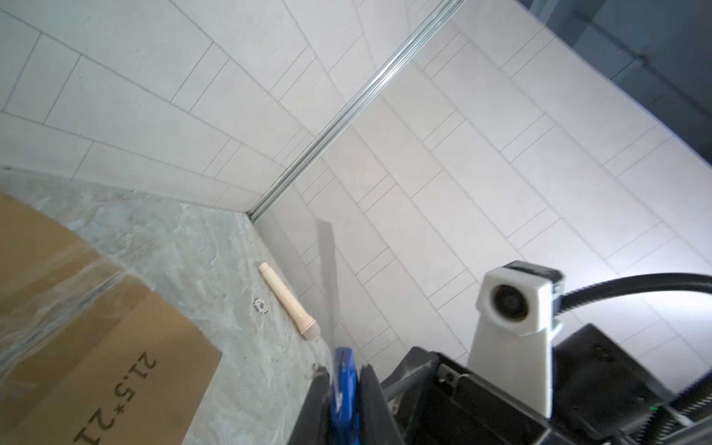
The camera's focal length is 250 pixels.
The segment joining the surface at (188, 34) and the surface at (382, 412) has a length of 54.6 centimeters.
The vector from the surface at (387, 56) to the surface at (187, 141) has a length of 56.5 centimeters.
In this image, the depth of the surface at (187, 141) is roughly 53.7 centimeters.
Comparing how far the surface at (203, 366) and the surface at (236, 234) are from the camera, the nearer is the surface at (203, 366).
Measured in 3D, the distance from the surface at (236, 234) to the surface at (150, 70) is 40.0 centimeters.
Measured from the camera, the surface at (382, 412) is 6.8 centimeters away.
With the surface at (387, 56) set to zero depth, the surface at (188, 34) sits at -30.2 centimeters.
